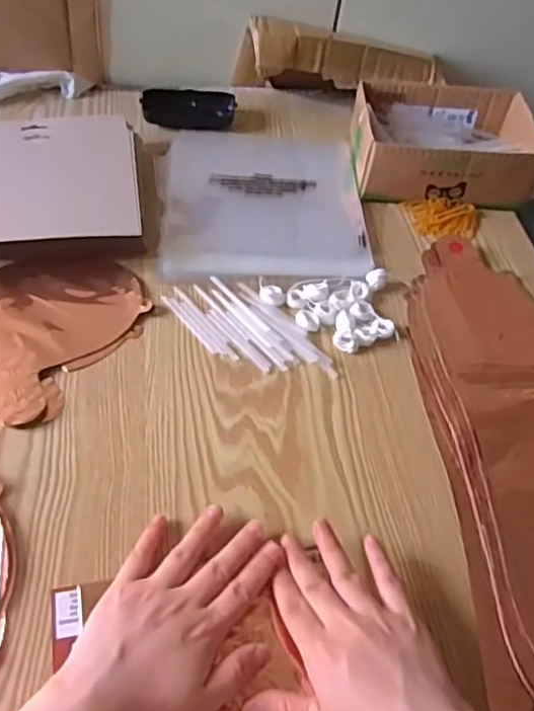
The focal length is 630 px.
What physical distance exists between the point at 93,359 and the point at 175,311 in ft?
0.284

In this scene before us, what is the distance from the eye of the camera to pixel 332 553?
1.398 ft

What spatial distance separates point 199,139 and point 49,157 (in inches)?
6.99

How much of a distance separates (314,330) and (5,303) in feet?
0.921

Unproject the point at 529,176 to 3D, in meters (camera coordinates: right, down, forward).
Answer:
(0.269, -0.186, 0.665)

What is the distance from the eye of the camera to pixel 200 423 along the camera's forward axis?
50.3cm

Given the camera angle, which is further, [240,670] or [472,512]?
[472,512]

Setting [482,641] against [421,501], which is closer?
[482,641]

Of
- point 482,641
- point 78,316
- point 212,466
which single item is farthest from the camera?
point 78,316

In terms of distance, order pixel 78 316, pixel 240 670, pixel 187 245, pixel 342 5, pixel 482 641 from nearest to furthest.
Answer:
1. pixel 240 670
2. pixel 482 641
3. pixel 78 316
4. pixel 187 245
5. pixel 342 5

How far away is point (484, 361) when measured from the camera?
56.8cm

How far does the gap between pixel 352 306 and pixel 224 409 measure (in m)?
0.160

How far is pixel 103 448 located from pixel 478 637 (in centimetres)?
29.1

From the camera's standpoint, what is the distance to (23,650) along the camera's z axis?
1.286 feet

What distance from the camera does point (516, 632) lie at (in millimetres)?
436

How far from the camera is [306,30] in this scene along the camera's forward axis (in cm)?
76.8

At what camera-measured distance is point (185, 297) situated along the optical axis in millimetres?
577

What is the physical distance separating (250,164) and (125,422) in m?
0.347

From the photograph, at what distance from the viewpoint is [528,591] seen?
452 mm

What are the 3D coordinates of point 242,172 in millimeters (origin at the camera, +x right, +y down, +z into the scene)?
(-28, -203, 686)

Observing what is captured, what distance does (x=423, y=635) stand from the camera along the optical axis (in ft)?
1.271

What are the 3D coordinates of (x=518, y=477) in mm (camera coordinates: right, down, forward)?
(190, 92, 502)

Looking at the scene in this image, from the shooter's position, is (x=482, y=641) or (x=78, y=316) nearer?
(x=482, y=641)
